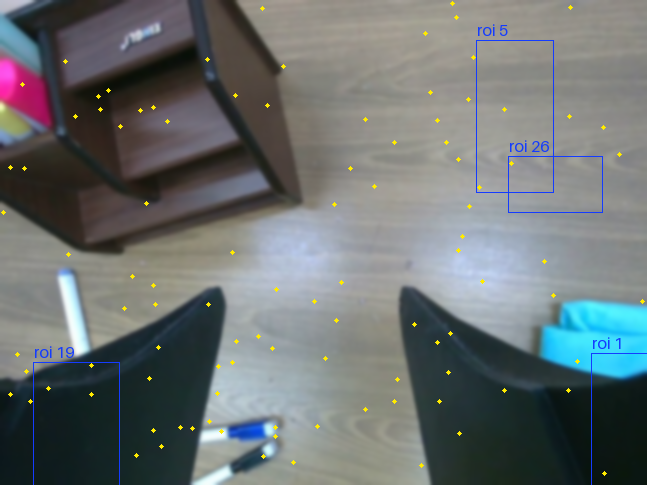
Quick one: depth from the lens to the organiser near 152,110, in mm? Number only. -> 272
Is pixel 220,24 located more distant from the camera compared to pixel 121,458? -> Yes
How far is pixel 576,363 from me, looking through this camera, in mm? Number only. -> 251
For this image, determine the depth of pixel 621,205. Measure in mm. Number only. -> 278
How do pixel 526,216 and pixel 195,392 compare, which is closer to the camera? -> pixel 195,392
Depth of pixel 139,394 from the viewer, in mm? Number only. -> 81
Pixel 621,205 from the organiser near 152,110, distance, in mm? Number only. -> 335
